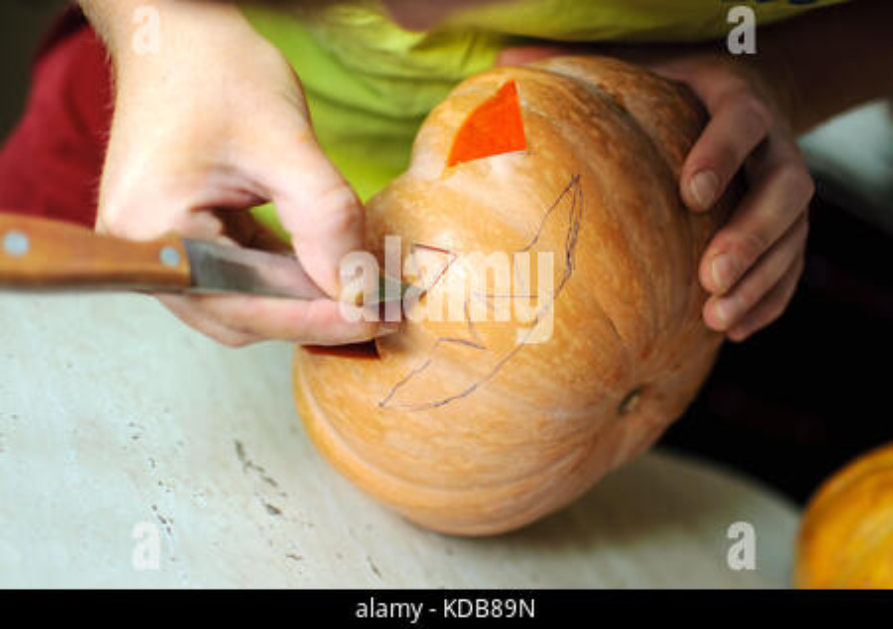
Determine the physical width of the pumpkin at (580, 332).
Answer:
0.180 m
